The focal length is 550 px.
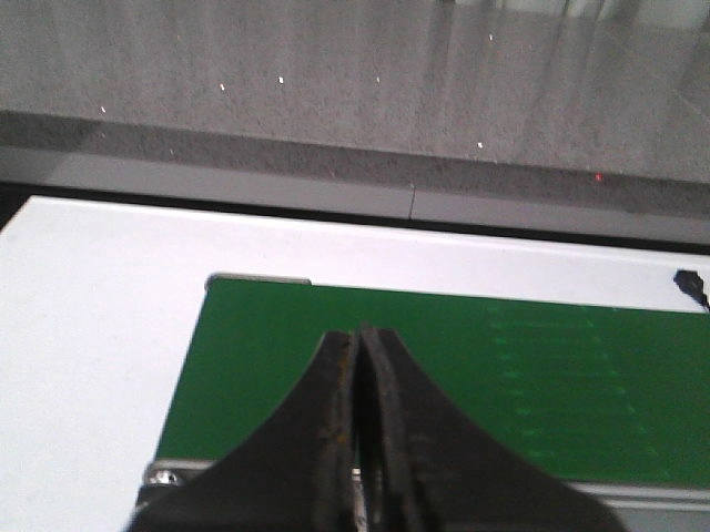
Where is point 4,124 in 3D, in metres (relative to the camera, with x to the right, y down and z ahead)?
(-0.355, -0.120, 0.558)

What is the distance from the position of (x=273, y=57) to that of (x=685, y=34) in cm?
80.8

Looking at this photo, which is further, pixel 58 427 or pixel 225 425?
pixel 58 427

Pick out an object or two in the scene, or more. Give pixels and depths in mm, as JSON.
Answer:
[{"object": "white table", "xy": [78, 334], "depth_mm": 455}]

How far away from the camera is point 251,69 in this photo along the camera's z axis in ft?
2.327

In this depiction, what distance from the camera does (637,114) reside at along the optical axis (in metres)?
0.716

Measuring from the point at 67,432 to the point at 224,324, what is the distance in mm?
132

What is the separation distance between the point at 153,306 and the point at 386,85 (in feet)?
1.339

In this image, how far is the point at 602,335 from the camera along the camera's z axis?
1.364ft

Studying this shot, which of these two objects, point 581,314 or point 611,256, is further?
point 611,256

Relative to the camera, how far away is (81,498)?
351 millimetres

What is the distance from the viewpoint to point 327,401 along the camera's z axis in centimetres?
8.2

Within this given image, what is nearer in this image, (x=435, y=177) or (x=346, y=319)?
(x=346, y=319)

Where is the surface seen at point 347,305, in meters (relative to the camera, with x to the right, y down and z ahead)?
(-0.006, 0.047, 0.415)

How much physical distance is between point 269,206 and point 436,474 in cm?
57.0

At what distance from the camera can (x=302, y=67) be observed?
736mm

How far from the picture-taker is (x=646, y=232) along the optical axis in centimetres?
62.1

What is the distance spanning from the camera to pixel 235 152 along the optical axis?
56.9cm
